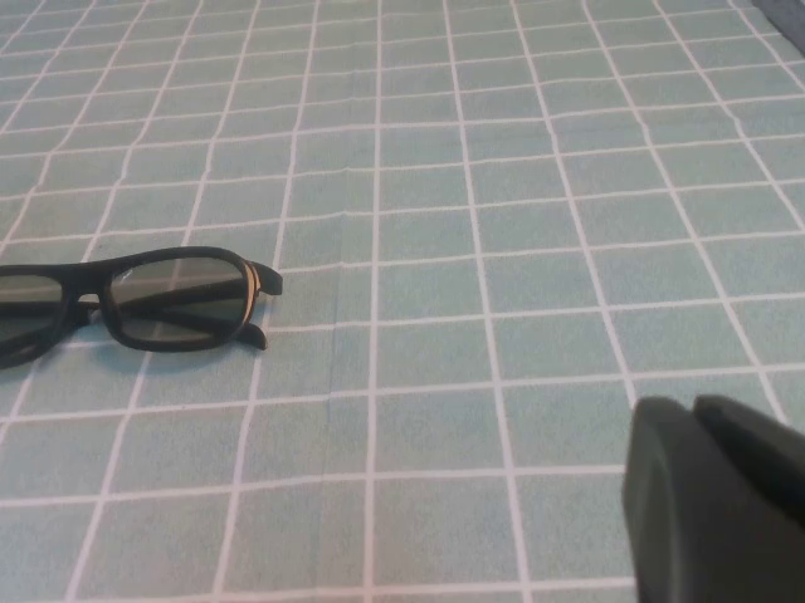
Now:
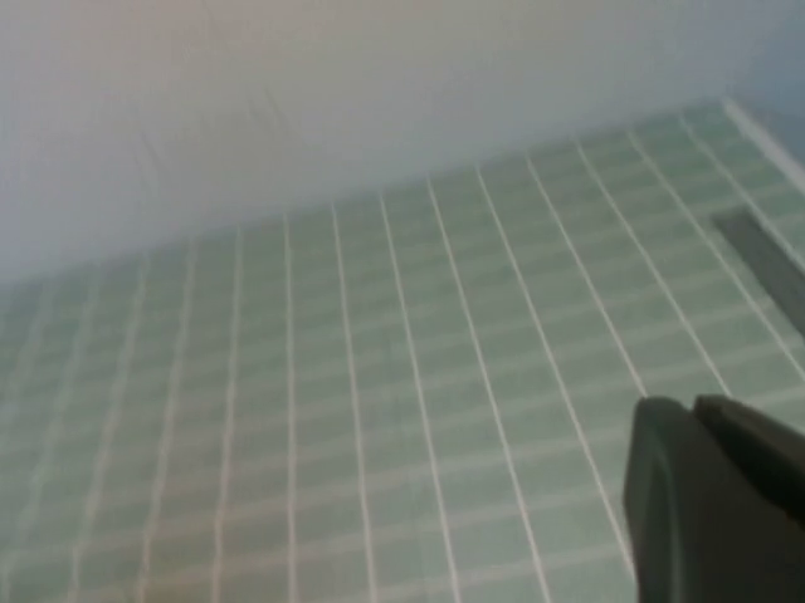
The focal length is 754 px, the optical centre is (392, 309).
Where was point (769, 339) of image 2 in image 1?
[754, 40]
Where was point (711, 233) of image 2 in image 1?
out of view
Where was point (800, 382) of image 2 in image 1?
[779, 68]
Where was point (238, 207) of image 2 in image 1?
out of view
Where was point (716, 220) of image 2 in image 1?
out of view
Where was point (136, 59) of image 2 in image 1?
out of view
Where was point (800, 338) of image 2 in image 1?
[787, 42]
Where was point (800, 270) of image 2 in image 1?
out of view
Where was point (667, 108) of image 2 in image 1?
out of view
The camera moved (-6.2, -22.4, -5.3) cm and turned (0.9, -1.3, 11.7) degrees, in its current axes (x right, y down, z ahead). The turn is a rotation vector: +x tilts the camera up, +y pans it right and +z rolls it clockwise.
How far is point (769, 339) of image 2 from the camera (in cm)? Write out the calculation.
Same point in image 1: (754, 40)
Lens distortion: small
Without the rotation = (754, 40) rotated by (-0.9, 1.3, -11.7) degrees = (711, -19)
Shift in y = -19 - 339 = -358 px
Pixels from centre = -19 - 309 = -328 px
Depth = (focal length × move down - pixels from centre × move ahead) / shift = (754 × (-22.4) - (-328) × (-5.3)) / (-358) = (-16889.6 - 1738.4) / (-358) = -18628 / (-358) = 52.0 cm
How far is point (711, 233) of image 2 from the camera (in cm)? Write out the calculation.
Same point in image 1: out of view, so can't triangulate
Depth ≈ 61.3 cm
